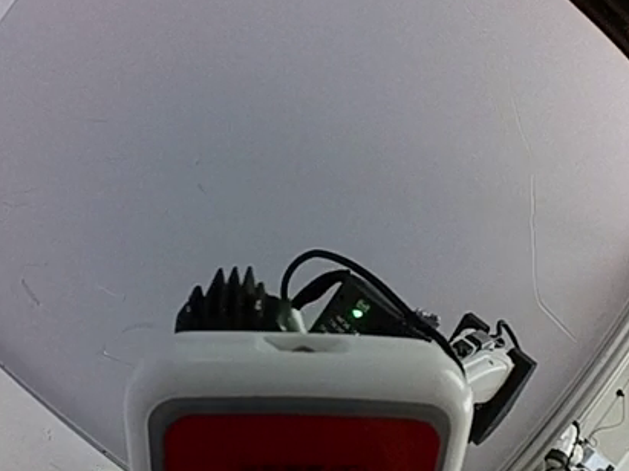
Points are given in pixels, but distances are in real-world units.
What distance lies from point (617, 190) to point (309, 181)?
47.5cm

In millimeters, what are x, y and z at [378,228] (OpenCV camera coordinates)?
(86, -9, 701)

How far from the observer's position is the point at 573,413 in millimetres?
701

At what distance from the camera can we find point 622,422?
13.376 feet

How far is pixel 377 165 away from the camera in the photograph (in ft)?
2.289

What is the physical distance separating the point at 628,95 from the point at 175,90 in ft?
2.262

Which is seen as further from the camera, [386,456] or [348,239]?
[348,239]

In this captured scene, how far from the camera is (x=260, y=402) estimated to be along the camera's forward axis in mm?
69

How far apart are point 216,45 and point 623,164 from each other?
0.633m

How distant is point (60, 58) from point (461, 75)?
0.577 meters

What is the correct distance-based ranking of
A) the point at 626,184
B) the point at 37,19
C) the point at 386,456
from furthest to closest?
the point at 626,184 > the point at 37,19 > the point at 386,456

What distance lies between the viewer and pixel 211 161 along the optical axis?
68.8 cm

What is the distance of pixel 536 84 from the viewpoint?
70.2cm

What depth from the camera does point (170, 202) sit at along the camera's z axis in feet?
2.257

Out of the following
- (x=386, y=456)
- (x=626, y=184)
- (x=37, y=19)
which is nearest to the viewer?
(x=386, y=456)

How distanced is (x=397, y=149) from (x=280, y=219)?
0.184 meters

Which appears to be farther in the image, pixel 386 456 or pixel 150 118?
pixel 150 118

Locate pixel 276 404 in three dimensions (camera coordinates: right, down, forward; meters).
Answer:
(-0.005, 0.023, 0.070)

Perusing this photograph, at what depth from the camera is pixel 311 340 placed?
7.5cm

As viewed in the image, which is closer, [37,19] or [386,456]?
[386,456]

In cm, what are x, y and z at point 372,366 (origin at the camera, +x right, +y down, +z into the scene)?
(0.8, 1.9, 7.3)

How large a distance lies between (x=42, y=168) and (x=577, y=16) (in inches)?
33.11

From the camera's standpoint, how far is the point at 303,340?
0.245 ft
